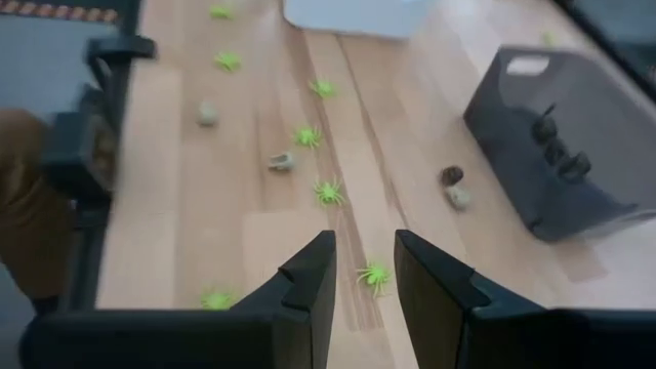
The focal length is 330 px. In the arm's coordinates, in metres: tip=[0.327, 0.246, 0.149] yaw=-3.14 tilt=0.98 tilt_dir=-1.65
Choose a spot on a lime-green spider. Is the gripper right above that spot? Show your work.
Lime-green spider: at (309, 134)
Spot straight below the gripper: (319, 333)
Error right in the image ≈ -0.015 m
Error up in the image ≈ 0.177 m
Image right, in the arm's axes = (cos(yaw), sin(yaw)) = (cos(-3.14), sin(-3.14)) = (-1.000, -0.002)
Image up, in the arm's axes = (-sin(yaw), cos(yaw)) = (0.002, -1.000)
Move = error right * image right + error up * image up = -0.015 * (-1.000, -0.002) + 0.177 * (0.002, -1.000) = (0.015, -0.177) m
Goal = tip + move = (0.327, 0.246) + (0.015, -0.177) = (0.342, 0.069) m
Length of the move = sqrt(0.015^2 + (-0.177)^2) = 0.178 m
Lined up (within 0.02 m)? 0.178 >= 0.02, so no
